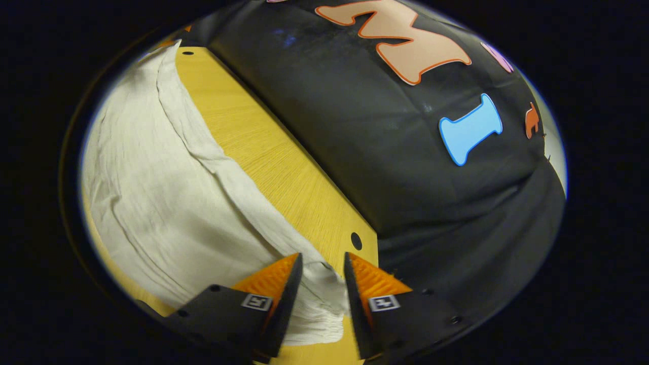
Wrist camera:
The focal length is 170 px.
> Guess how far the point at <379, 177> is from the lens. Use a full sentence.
The camera is separated from the point at <379, 177> by 427 mm.
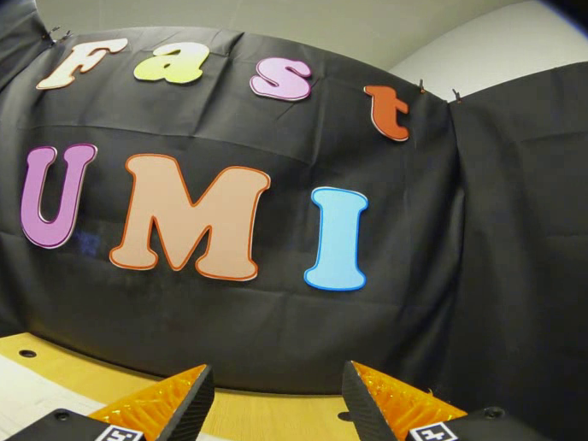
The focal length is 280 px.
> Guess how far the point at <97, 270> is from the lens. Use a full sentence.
The camera is separated from the point at <97, 270> by 522 mm.
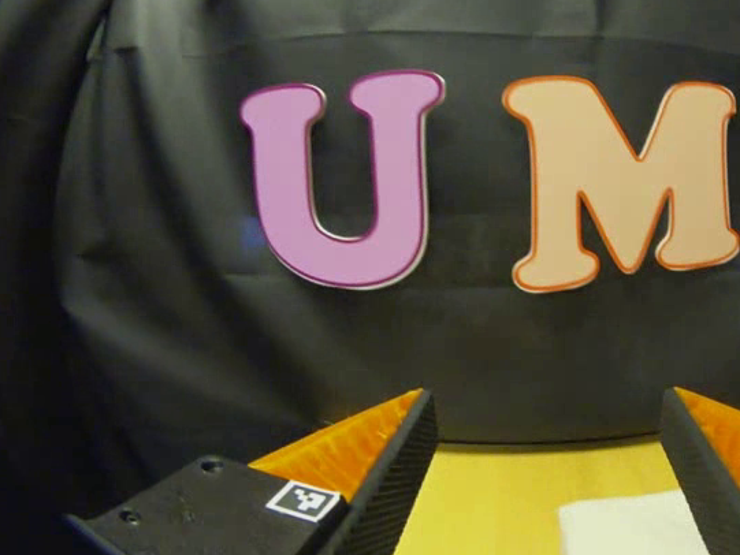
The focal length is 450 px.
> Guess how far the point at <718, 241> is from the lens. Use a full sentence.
The camera is separated from the point at <718, 241> by 431 mm.
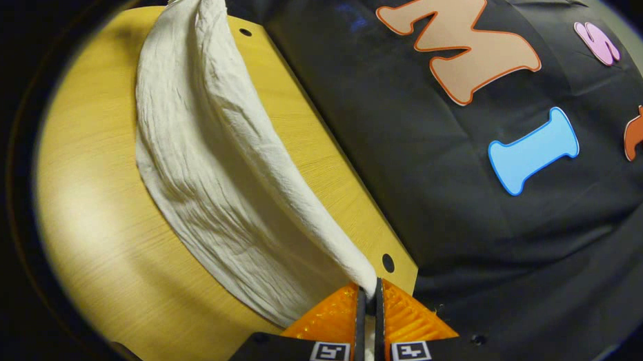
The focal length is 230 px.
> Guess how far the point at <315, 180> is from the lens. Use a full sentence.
The camera is separated from the point at <315, 180> by 477 mm.
